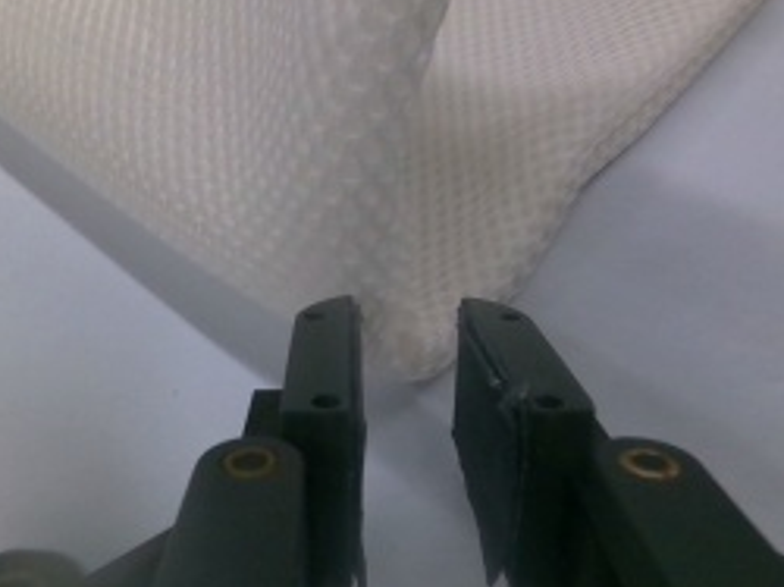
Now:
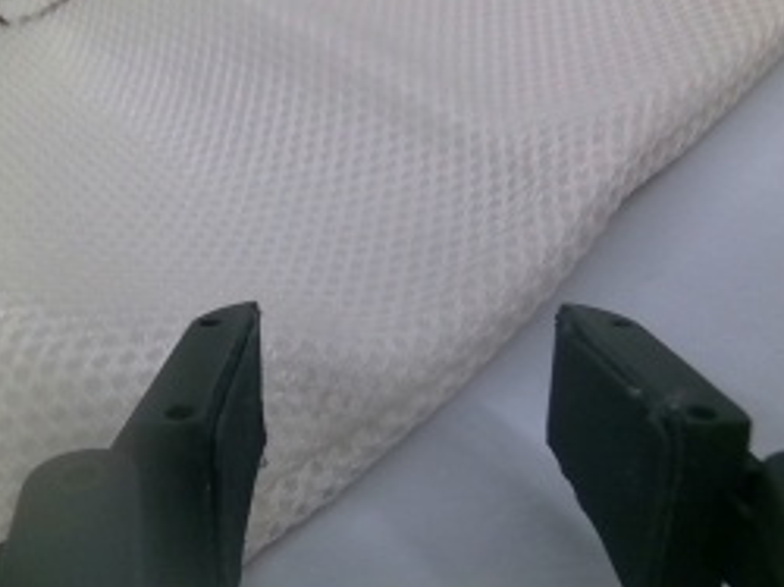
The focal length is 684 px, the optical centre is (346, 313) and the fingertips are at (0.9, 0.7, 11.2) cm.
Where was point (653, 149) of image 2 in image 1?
[605, 139]
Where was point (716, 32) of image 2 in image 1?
[663, 20]
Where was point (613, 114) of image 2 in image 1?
[565, 109]
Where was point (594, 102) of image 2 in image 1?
[547, 97]
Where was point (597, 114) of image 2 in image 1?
[549, 110]
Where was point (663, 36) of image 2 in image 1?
[613, 26]
